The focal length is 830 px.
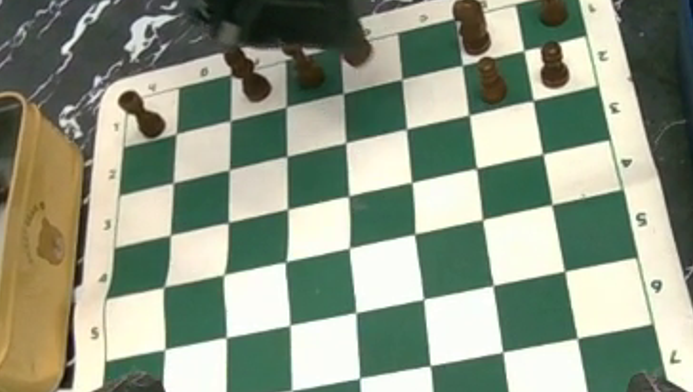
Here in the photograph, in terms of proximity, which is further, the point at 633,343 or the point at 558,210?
the point at 558,210

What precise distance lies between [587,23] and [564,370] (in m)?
0.213

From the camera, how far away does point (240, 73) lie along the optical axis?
519mm

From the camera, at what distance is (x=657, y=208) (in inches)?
16.06

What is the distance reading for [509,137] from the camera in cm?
46.0

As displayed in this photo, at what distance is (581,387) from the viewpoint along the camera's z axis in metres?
0.374

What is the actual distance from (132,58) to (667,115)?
0.355 metres

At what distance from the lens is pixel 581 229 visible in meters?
0.416

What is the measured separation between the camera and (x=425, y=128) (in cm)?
48.1

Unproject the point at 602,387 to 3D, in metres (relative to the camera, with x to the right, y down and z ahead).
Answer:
(0.120, 0.089, 0.370)

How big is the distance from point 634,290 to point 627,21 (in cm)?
17.1

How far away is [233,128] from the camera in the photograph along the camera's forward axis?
52.9 centimetres

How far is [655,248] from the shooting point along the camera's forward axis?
0.398 meters

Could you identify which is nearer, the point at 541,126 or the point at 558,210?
the point at 558,210

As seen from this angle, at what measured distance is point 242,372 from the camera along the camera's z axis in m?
0.437

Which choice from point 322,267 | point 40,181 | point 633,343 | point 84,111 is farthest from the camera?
point 84,111

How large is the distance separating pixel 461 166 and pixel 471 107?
0.040m

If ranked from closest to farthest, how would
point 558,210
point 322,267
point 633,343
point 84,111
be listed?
point 633,343 < point 558,210 < point 322,267 < point 84,111

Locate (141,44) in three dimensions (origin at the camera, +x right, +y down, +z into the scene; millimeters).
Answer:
(-137, -101, 596)

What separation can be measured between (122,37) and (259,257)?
224 mm

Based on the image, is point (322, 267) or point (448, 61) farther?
point (448, 61)

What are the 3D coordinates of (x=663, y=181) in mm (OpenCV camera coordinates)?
(164, -8, 417)

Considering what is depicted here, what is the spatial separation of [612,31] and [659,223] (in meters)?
0.130
